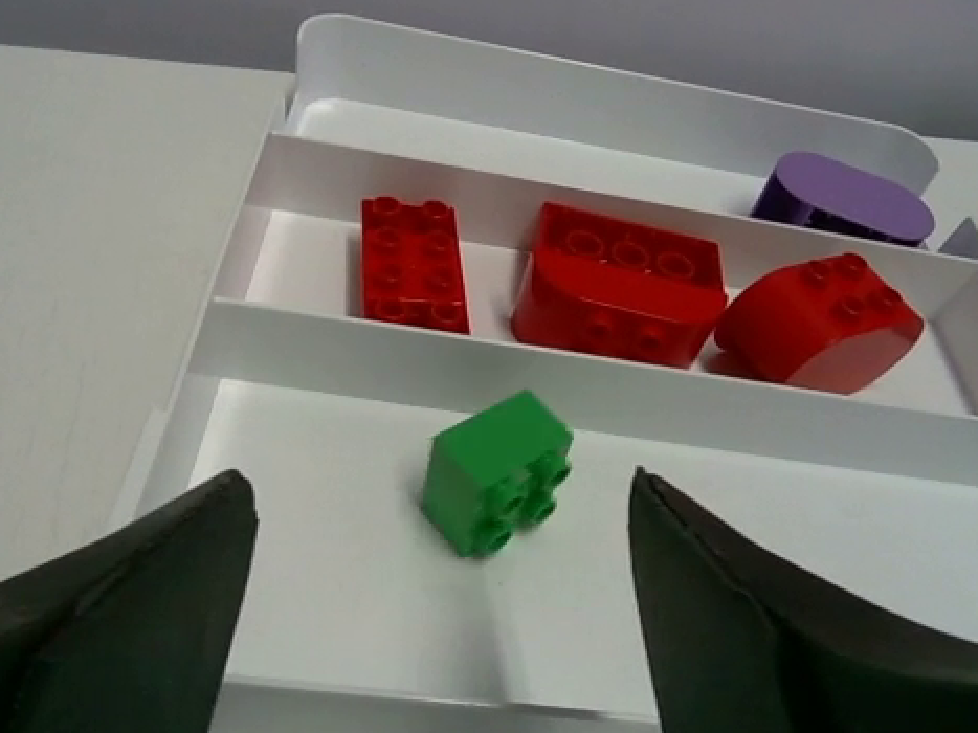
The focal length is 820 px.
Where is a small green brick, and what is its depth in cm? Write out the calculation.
Pixel: (499, 463)
Edges: (430, 516), (568, 429)
Size in the image = sqrt((568 - 430)^2 + (516 - 429)^2) = 163 px
Real size: about 4.3 cm
Depth = focal length * real size / size in the image = 820 * 4.3 / 163 = 21.6 cm
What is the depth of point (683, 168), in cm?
35.9
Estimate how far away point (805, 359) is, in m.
0.248
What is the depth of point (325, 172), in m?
0.279
